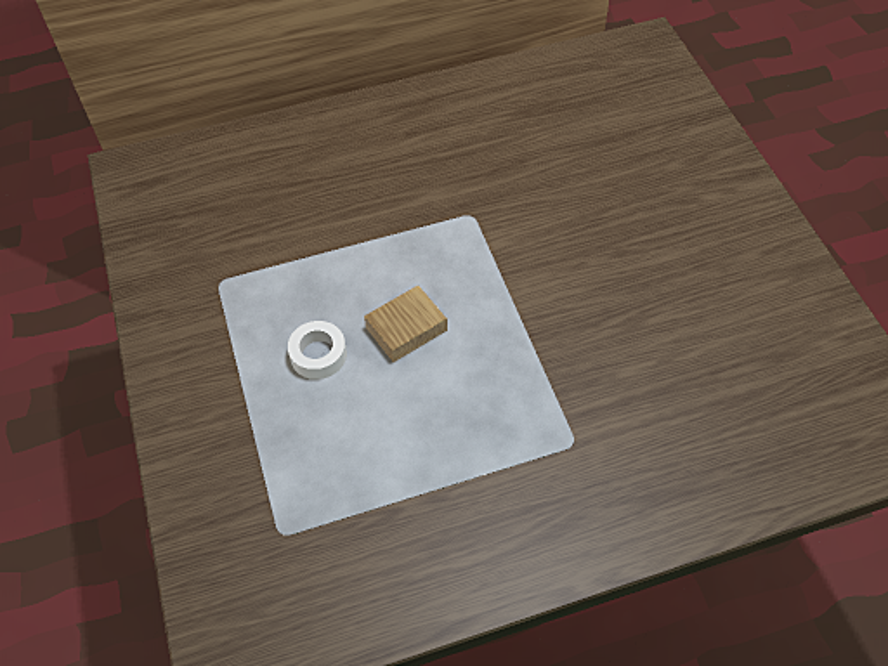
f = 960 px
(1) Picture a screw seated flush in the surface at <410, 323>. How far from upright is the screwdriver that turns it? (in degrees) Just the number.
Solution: 0
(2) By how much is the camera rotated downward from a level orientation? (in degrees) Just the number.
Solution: 57
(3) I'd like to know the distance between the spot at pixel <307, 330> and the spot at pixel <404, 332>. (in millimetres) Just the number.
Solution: 94
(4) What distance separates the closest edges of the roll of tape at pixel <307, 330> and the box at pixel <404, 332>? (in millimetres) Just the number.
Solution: 27
